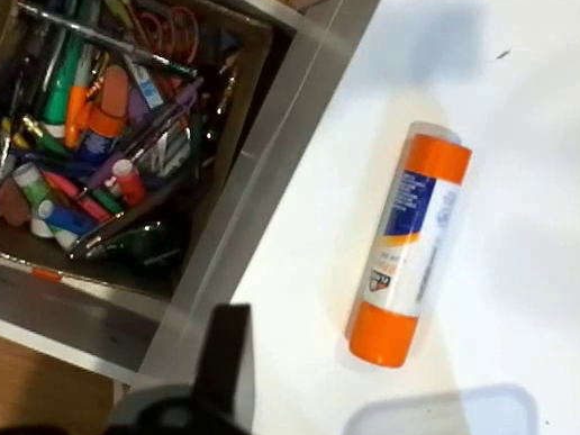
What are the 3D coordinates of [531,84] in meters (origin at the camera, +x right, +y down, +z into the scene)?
(0.119, -0.065, 0.404)

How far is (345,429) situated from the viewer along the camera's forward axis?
40.9 cm

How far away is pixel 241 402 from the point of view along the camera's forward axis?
0.443 ft

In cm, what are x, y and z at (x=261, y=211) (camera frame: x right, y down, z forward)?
(-1.4, -0.3, 41.7)

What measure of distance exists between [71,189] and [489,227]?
15.58 inches

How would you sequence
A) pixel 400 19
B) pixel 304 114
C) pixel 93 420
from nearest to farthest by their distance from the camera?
1. pixel 400 19
2. pixel 304 114
3. pixel 93 420

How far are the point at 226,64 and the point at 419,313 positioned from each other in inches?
15.74

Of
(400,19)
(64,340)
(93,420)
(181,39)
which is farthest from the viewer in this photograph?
(93,420)

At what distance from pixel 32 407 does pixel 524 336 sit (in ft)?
2.867

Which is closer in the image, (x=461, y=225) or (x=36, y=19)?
(x=461, y=225)

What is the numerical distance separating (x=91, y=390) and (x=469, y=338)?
83.4 cm

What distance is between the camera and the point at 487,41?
0.396 meters

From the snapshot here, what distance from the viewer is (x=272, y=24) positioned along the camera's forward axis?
66.3cm

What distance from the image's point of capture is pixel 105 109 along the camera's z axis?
0.694 meters

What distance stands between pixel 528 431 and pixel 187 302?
26.7 centimetres

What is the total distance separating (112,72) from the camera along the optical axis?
695 millimetres

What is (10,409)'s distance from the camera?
1122mm

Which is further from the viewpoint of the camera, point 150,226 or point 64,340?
point 150,226

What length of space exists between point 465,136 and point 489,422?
150mm

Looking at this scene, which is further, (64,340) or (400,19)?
(64,340)

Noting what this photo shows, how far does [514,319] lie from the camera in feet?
1.373

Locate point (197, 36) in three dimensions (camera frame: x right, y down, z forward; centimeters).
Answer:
(-7.8, -15.3, 70.6)

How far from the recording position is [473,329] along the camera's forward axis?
414 mm
